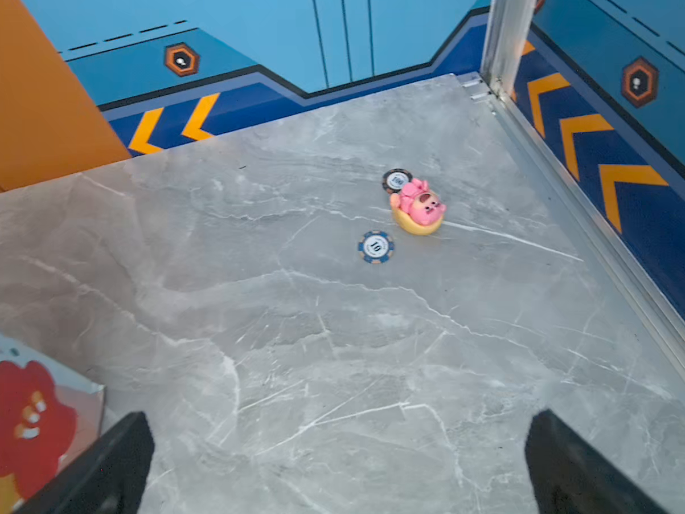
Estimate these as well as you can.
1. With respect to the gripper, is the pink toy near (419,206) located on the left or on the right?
right
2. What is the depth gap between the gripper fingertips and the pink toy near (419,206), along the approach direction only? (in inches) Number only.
12.4
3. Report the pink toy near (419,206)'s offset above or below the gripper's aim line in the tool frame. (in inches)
3.7 down
